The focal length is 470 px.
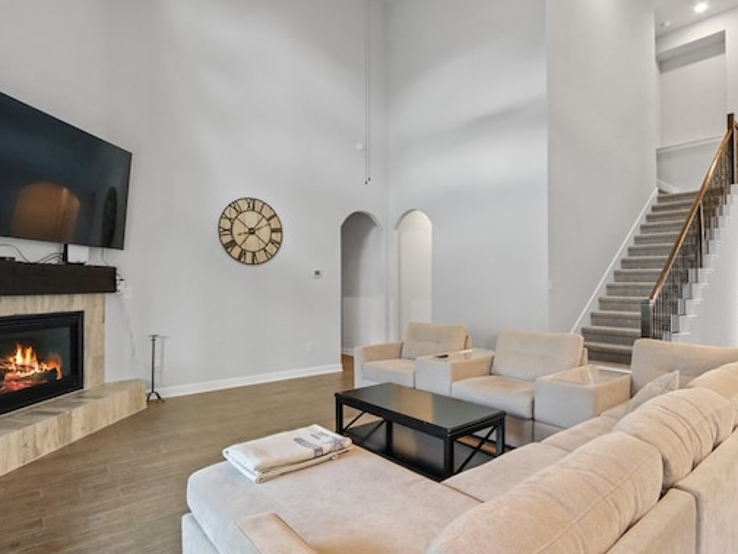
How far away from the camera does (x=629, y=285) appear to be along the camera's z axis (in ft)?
20.1

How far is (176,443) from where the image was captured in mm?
3721

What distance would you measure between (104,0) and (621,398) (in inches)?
234

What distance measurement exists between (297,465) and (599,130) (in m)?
6.18

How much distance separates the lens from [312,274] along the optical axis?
6.47 meters

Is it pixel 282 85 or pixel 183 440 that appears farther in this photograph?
pixel 282 85

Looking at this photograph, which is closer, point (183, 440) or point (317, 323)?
point (183, 440)

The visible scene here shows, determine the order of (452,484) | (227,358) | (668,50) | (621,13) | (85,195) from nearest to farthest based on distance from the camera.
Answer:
(452,484) → (85,195) → (227,358) → (621,13) → (668,50)

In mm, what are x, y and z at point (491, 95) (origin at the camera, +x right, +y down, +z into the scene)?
(1581, -2318, 5984)

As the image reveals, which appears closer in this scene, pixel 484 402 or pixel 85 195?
pixel 484 402

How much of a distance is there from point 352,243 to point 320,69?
111 inches

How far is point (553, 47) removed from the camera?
18.2ft

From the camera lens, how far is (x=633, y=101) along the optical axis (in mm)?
7052

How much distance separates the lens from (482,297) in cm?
605

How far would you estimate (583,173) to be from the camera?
5957 mm

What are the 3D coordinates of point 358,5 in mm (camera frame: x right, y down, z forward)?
(-142, -4070, 7100)

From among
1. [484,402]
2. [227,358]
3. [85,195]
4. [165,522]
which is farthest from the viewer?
[227,358]

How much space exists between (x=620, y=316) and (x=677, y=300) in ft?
2.44

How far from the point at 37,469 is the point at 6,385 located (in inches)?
35.8

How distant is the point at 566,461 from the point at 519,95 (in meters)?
5.40

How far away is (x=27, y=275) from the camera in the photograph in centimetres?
376

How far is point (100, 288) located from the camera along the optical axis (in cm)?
457

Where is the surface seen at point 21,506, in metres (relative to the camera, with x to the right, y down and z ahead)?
(-1.98, 1.31, 2.71)
